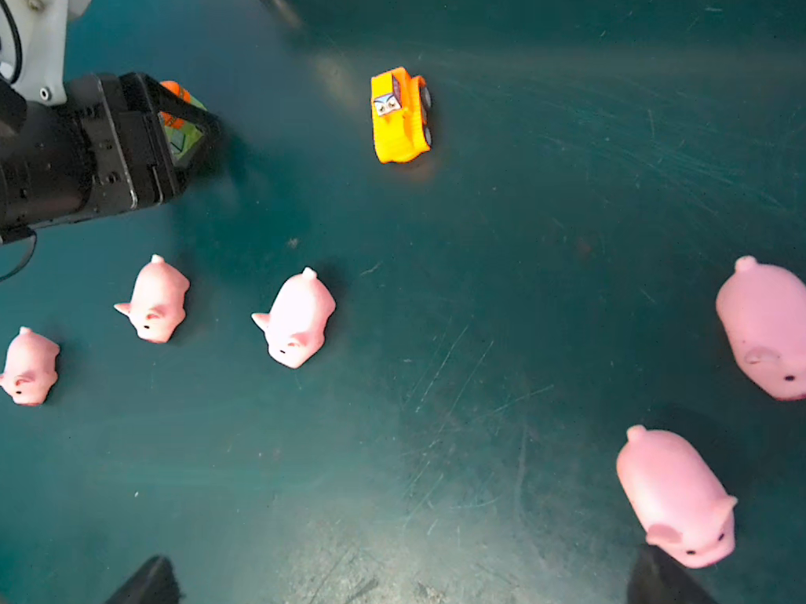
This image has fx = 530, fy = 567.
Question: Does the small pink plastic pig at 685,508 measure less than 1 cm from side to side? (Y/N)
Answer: N

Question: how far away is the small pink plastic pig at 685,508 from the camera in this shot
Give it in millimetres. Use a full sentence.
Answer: From the lens, the small pink plastic pig at 685,508 is about 188 mm away.

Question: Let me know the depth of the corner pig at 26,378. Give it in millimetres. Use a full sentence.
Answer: The camera sees the corner pig at 26,378 at a depth of 362 mm.

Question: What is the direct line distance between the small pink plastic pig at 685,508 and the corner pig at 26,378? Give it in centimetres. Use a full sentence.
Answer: From the small pink plastic pig at 685,508 to the corner pig at 26,378 it is 39.4 cm.

